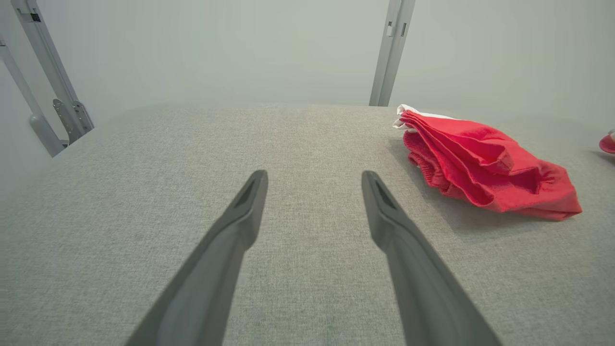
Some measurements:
(1) What's the distance to pixel <310, 279> from the camera position?
Solution: 0.174 m
(2) In this picture, how far from the camera is pixel <546, 257>?
Solution: 0.196 m
(3) How far away from the viewer does pixel <271, 224> sit?
Solution: 0.207 m
(4) Measure how far pixel <310, 279> and pixel <553, 244> are from each other.
Solution: 0.227 m
(5) How far off is pixel <553, 244> from whoever took this picture?
Solution: 0.206 m
